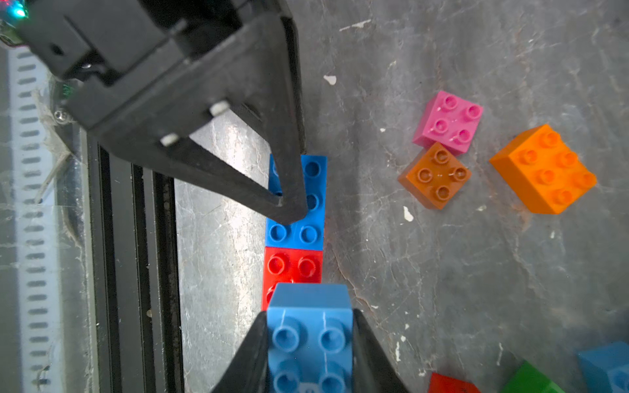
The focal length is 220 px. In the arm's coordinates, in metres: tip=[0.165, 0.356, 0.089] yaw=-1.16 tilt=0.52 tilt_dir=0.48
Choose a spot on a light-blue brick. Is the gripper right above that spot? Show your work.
Light-blue brick: at (310, 327)
Where the gripper would land: (309, 321)
Error right in the image ≈ 0.001 m
Error up in the image ≈ 0.005 m (as if seen from straight overhead; perspective puts the point's pixel below the landing spot)
Image right, in the arm's axes = (cos(yaw), sin(yaw)) = (cos(-1.16), sin(-1.16)) = (0.399, -0.917)
Image up, in the arm's axes = (-sin(yaw), cos(yaw)) = (0.917, 0.399)
Move = error right × image right + error up × image up = 0.001 × (0.399, -0.917) + 0.005 × (0.917, 0.399) = (0.005, 0.001) m
Target = tip + move = (0.165, 0.356) + (0.005, 0.001) = (0.170, 0.357) m
Distance to move = √(0.005² + 0.001²) = 0.005 m
Lined up (within 0.02 m)? 0.005 < 0.02, so yes
